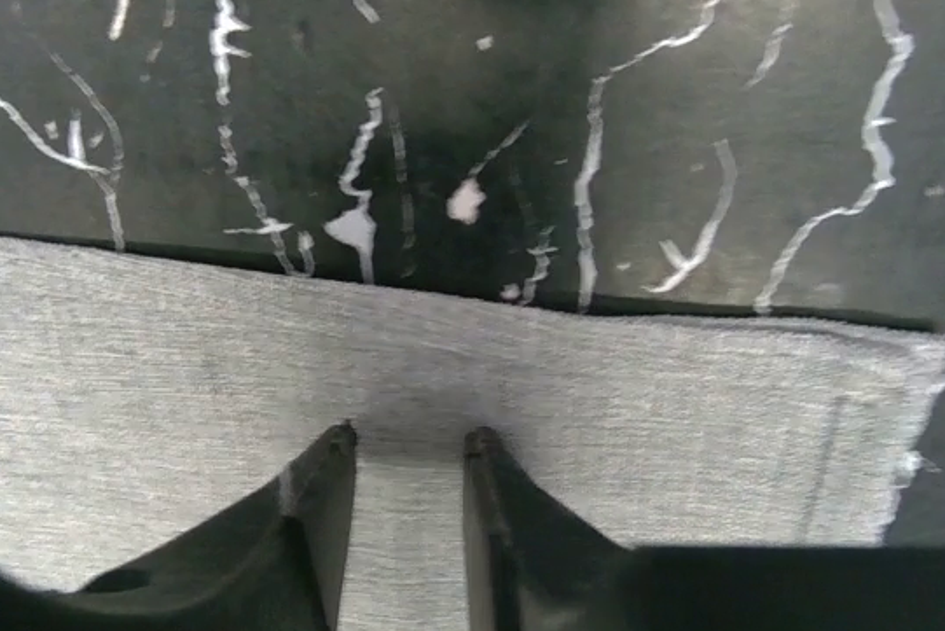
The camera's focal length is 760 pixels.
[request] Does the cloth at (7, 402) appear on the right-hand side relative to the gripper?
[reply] No.
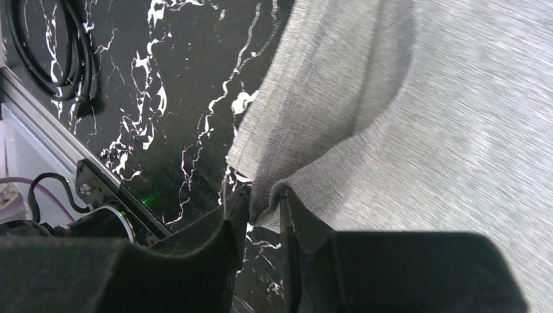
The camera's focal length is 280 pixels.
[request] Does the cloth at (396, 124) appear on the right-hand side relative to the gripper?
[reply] Yes.
